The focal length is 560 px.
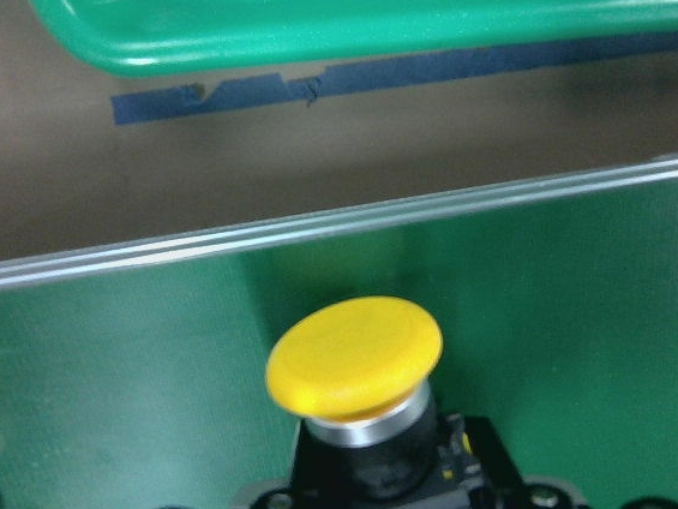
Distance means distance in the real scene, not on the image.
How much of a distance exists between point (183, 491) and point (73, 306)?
6.1 cm

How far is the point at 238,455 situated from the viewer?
157 mm

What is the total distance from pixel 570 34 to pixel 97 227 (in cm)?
17.3

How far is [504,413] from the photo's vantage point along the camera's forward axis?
156 mm

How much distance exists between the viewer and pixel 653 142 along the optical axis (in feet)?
0.67

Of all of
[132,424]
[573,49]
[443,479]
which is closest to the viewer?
[443,479]

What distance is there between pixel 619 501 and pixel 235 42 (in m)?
0.18

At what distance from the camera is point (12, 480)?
15.5 cm

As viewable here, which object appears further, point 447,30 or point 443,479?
point 447,30

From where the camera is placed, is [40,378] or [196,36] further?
[196,36]

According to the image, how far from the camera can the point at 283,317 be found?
5.76 inches

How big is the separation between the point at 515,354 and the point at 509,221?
0.04 meters

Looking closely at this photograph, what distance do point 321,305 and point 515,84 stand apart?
0.366ft

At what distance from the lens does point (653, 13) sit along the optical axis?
0.17 metres

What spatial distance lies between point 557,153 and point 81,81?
0.17 m

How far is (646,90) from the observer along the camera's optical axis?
0.20 meters

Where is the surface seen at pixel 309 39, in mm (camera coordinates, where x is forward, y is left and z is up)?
(166, 9, 64)

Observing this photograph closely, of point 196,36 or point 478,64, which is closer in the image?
point 196,36

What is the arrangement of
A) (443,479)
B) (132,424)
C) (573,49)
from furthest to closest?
(573,49), (132,424), (443,479)

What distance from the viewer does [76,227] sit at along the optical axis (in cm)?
20.6

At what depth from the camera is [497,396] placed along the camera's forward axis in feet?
0.51

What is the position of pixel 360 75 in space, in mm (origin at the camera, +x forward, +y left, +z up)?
(194, -8, 62)

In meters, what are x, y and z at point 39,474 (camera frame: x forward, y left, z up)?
(0.155, 0.082, -0.060)
